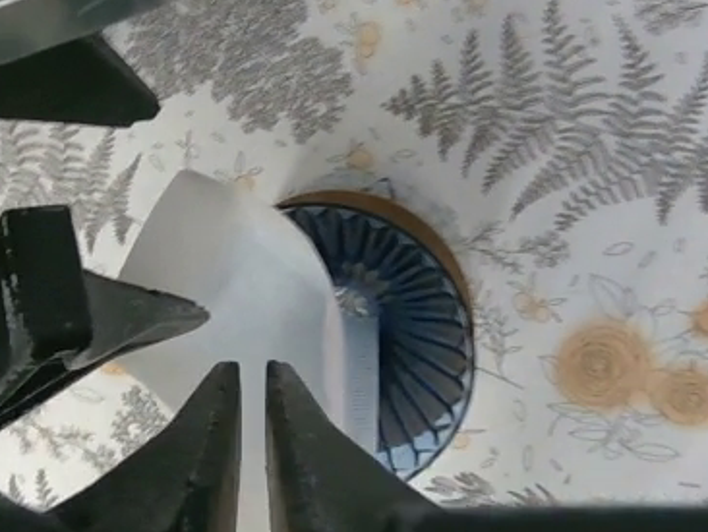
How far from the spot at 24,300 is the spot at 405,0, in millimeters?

310 mm

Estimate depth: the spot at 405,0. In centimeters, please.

37.0 cm

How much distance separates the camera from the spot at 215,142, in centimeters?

38.7 cm

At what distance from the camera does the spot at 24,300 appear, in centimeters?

9.7 cm

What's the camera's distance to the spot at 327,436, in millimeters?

101 mm

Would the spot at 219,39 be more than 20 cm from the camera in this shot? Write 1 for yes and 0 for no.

1

